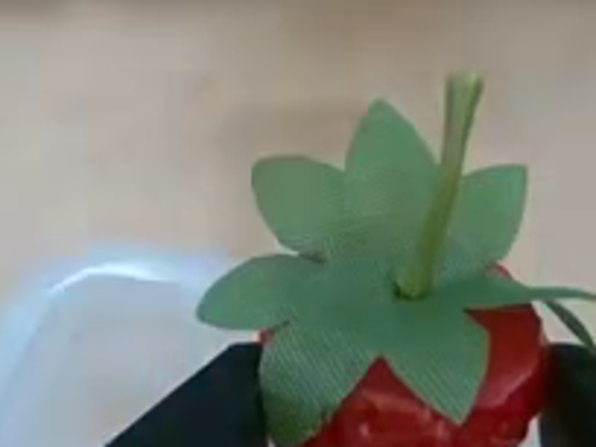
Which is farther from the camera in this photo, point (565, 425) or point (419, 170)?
point (419, 170)

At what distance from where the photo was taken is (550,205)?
10.94 inches

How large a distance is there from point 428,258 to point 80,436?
0.126 m

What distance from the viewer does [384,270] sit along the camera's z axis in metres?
0.113

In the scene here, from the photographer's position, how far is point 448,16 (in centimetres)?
32.1

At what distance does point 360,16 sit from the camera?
0.320 meters

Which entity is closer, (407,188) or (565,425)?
(565,425)

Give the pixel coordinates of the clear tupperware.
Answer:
(45, 398)

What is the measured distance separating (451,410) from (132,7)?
25.3 centimetres

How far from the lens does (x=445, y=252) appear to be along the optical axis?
0.369 feet

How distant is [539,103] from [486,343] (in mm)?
216

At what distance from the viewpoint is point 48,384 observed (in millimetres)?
203

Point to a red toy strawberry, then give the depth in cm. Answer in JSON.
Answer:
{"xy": [416, 445], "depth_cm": 9.5}

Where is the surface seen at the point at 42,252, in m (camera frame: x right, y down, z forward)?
(-0.070, 0.008, 0.264)

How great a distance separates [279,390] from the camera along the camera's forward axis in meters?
0.098

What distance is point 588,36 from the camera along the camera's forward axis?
31.8cm

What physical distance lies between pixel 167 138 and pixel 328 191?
17.2 centimetres

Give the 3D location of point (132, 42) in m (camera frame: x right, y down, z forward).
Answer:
(-0.053, -0.059, 0.310)
